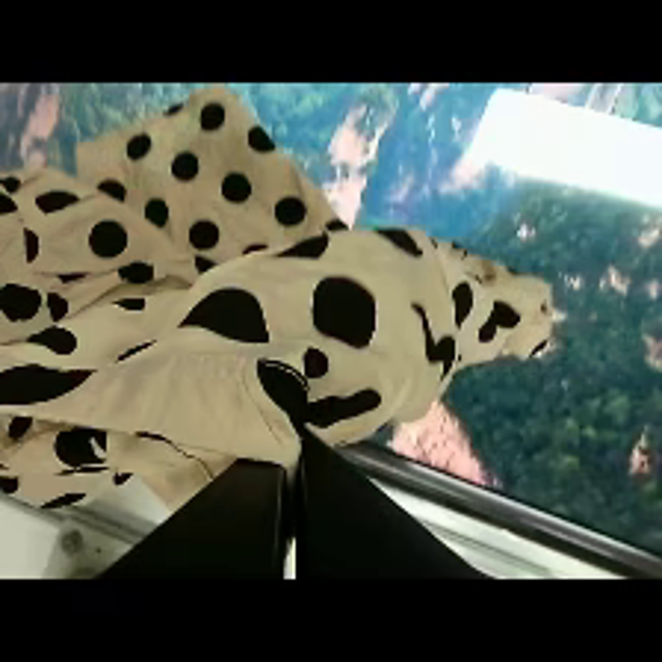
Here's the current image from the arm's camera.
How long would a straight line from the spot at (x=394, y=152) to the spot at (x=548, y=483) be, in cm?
28.7 centimetres.
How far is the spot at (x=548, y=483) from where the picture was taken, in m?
0.520 metres.
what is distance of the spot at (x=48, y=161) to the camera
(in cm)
60.5 centimetres.
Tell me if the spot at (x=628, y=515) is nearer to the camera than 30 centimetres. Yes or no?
No.
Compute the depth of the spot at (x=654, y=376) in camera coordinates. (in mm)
504 millimetres.
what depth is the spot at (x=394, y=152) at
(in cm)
54.7 centimetres.
